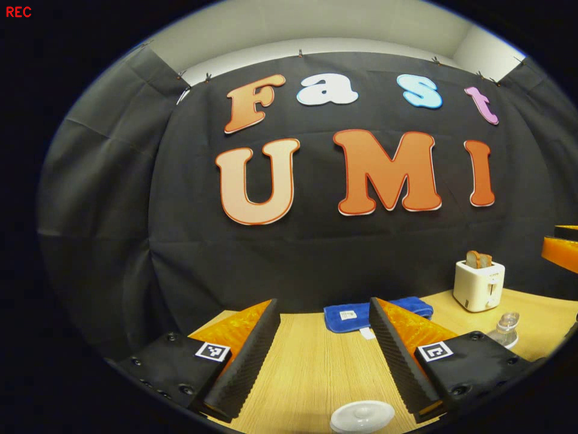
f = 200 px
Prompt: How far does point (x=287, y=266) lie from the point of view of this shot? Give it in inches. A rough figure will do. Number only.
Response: 24

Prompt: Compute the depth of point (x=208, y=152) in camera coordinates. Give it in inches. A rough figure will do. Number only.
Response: 25

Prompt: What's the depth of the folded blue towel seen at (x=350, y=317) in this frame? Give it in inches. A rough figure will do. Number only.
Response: 20

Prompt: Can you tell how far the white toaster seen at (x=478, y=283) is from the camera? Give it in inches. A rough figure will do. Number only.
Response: 12

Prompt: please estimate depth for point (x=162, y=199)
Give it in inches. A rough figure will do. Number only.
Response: 25

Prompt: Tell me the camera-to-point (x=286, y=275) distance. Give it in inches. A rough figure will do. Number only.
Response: 24

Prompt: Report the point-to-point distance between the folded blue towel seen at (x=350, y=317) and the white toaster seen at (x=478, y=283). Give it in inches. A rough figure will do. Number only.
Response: 16

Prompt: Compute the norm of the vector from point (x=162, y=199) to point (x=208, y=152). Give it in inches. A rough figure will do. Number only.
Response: 11

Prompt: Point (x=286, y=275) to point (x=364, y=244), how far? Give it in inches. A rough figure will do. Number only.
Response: 11

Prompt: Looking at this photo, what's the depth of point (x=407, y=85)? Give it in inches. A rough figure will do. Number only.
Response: 19

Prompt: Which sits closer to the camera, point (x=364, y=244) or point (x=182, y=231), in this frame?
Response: point (x=364, y=244)

